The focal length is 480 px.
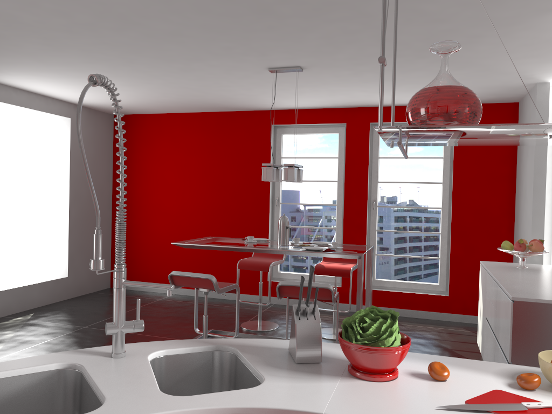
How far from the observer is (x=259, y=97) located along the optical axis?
18.4ft

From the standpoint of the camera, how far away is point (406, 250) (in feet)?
19.7

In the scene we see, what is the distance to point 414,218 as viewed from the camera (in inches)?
236

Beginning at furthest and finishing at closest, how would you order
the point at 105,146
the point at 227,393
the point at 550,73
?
the point at 105,146
the point at 550,73
the point at 227,393

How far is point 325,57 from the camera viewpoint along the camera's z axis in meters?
3.97

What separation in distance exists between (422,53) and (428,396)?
3082 mm

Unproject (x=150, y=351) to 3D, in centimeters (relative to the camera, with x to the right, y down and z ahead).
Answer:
(-44, 51, 167)

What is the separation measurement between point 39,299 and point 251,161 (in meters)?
3.19

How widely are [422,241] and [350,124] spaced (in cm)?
173

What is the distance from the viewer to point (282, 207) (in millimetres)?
6507

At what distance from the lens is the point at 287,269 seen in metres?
6.49

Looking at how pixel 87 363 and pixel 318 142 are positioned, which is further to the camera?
pixel 318 142

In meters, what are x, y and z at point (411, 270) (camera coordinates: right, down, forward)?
(1.70, 0.80, 6.00)

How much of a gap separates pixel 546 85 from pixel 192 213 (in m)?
4.55

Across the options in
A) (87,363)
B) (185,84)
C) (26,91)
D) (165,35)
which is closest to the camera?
(87,363)

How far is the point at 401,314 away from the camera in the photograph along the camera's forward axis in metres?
5.91

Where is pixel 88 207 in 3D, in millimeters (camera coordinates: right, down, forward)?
(-2625, 11, 6699)

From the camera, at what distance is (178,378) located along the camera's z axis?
172 cm

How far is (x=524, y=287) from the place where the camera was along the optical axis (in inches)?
125

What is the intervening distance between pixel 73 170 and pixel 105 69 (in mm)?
2303

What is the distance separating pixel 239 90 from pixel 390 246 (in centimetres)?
270

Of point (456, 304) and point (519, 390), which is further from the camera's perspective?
point (456, 304)

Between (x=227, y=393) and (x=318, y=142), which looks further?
(x=318, y=142)
